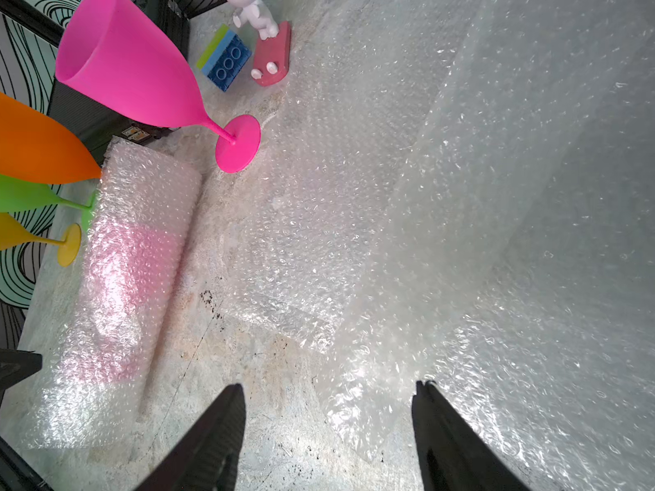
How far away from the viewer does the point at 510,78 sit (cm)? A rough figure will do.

~23 centimetres

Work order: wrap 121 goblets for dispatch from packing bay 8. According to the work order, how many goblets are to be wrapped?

The work order calls for 121 goblets to be wrapped.

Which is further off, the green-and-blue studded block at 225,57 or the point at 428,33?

The green-and-blue studded block at 225,57

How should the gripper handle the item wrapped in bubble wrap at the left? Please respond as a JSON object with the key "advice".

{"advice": "Grasp it gently across its narrower side and avoid squeezing hard, as the contents may be fragile."}

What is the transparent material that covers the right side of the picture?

It is bubble wrap.

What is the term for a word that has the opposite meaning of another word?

Such a word is called an antonym.

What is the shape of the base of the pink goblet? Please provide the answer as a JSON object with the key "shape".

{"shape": "round"}

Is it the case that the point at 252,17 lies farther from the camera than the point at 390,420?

Yes

